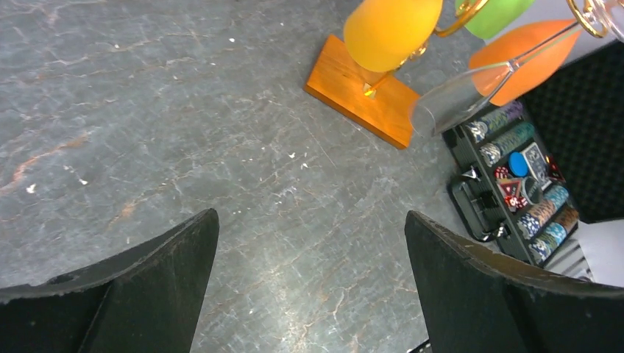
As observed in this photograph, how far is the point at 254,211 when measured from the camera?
446 millimetres

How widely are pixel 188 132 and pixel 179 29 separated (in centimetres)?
15.9

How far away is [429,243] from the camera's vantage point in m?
0.117

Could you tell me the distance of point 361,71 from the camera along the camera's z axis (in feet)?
1.840

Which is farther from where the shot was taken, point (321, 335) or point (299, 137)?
point (299, 137)

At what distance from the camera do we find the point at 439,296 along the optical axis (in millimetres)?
107

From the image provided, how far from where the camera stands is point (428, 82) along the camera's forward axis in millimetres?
662

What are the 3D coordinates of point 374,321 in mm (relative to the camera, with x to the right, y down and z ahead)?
(89, 221, 485)

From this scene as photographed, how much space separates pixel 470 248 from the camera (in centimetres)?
9.7

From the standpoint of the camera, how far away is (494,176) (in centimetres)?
60.7

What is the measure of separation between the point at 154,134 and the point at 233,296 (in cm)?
23.4

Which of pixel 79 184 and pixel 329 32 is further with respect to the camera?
pixel 329 32

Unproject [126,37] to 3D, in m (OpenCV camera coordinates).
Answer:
(-0.257, -0.190, 0.426)

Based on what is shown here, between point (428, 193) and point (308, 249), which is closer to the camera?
point (308, 249)

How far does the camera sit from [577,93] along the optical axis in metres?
0.619

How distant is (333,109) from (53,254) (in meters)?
0.423

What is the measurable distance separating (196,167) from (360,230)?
265 mm

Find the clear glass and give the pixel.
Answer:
(464, 91)
